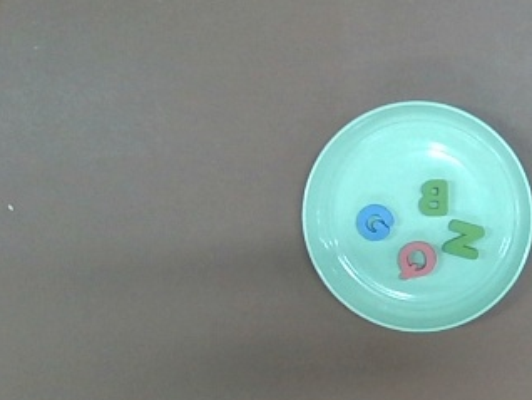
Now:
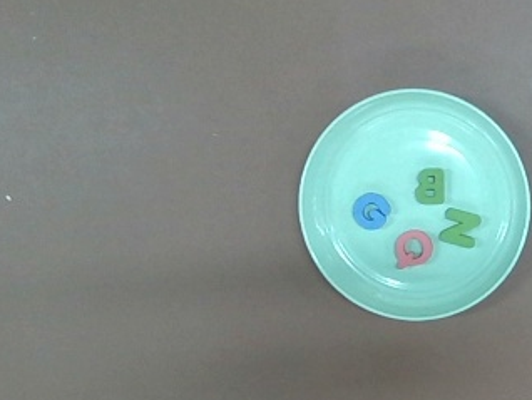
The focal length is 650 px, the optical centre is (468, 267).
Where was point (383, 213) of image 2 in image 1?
[387, 224]
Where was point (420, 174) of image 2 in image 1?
[424, 186]
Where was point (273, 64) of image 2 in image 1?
[276, 75]
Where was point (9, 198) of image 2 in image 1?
[11, 207]
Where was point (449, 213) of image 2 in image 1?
[452, 224]
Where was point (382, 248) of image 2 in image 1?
[385, 259]
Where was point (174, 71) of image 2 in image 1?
[177, 81]
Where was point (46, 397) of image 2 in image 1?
out of view
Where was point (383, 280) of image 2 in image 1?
[387, 291]
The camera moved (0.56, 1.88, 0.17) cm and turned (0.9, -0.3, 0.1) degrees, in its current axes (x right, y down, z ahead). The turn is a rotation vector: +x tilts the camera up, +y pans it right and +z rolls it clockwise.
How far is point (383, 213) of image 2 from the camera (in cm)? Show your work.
Match in image 1: (387, 224)
Lens distortion: small
Without the rotation = (387, 224) rotated by (-0.9, 0.3, -0.1) degrees = (390, 234)
Disparity in y = 234 − 213 = 21 px
Pixels from centre = 234 − 267 = -33 px
Depth = (focal length × move down − pixels from centre × move ahead) / disparity = (650 × 1.88 − (-33) × 0.17) / 21 = (1222 − (-5.61)) / 21 = 1227.61 / 21 = 58.5 cm
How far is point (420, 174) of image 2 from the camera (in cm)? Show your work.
Match in image 1: (424, 186)
Lens distortion: small
Without the rotation = (424, 186) rotated by (-0.9, 0.3, -0.1) degrees = (427, 196)
Disparity in y = 196 − 174 = 22 px
Pixels from centre = 196 − 267 = -71 px
Depth = (focal length × move down − pixels from centre × move ahead) / disparity = (650 × 1.88 − (-71) × 0.17) / 22 = (1222 − (-12.07)) / 22 = 1234.07 / 22 = 56.1 cm
